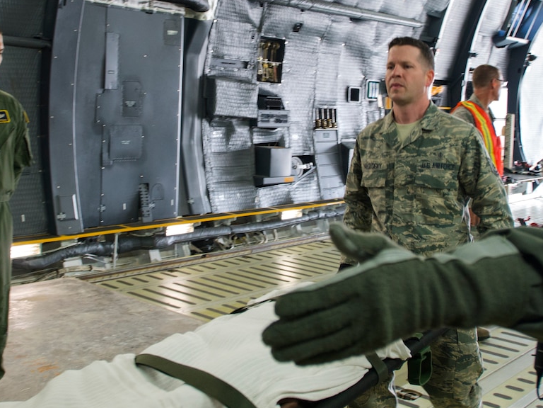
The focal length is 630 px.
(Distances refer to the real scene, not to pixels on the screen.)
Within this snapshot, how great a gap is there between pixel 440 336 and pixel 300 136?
6.10 meters

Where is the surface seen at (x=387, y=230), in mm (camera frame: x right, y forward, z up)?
(582, 3416, -141)

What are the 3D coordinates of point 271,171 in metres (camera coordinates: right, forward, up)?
(-0.05, 8.20, 0.42)

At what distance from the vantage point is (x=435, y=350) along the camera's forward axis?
329 cm

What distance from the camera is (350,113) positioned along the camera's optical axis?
388 inches

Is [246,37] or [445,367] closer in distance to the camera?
[445,367]

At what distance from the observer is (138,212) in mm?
6831

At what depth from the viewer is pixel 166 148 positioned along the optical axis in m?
7.05

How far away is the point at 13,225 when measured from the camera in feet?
18.3

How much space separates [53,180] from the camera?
593cm

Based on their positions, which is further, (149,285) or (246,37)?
(246,37)

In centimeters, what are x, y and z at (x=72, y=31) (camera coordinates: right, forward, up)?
(-191, 585, 164)

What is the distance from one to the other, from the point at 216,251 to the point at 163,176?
4.33 ft

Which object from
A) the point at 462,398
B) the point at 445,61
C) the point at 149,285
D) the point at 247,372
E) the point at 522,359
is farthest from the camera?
the point at 445,61

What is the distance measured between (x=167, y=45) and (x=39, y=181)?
2.11 metres

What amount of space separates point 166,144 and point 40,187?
1617mm

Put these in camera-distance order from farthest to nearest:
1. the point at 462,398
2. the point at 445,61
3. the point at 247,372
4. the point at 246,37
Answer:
the point at 445,61, the point at 246,37, the point at 462,398, the point at 247,372

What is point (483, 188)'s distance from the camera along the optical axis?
11.0 feet

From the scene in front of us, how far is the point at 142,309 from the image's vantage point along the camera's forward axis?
525 cm

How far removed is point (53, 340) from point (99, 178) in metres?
2.37

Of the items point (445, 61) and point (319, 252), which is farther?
point (445, 61)

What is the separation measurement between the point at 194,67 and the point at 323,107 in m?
2.65

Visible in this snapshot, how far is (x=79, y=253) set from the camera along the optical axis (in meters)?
6.29
